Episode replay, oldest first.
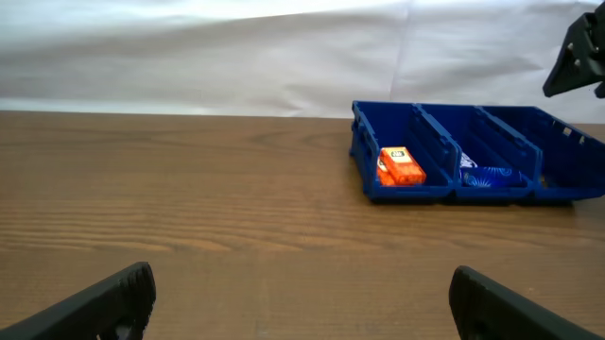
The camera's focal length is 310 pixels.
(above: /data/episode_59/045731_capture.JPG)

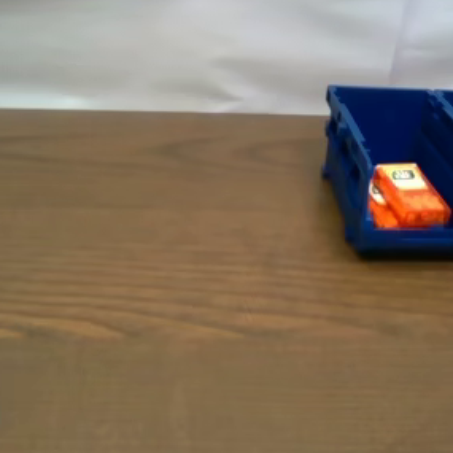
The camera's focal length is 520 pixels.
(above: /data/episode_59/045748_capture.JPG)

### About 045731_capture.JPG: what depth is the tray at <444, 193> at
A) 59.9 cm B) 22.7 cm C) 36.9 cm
C)

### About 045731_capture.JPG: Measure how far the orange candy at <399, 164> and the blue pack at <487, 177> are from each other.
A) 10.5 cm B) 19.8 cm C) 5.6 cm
A)

